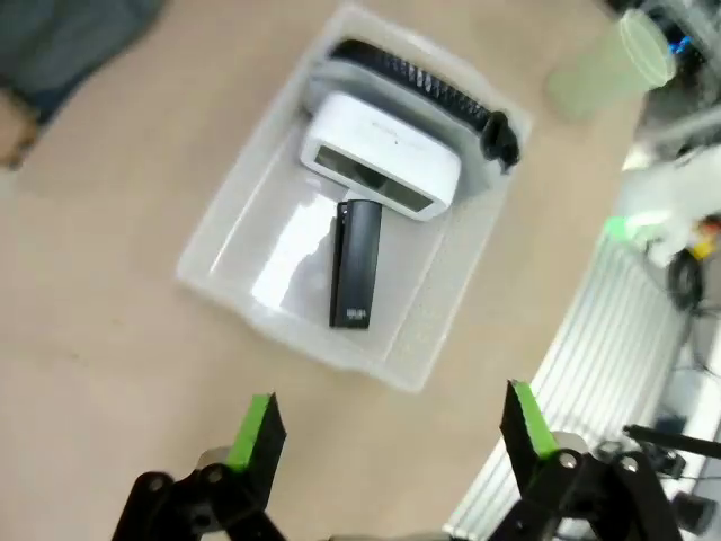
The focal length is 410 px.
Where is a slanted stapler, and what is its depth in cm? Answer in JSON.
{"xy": [355, 265], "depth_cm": 35.3}
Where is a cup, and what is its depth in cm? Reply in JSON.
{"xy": [615, 61], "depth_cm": 32.0}
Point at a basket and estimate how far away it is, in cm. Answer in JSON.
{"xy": [282, 254], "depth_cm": 37.1}
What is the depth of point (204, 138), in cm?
35.5
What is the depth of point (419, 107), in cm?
31.2
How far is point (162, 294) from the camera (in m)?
0.341
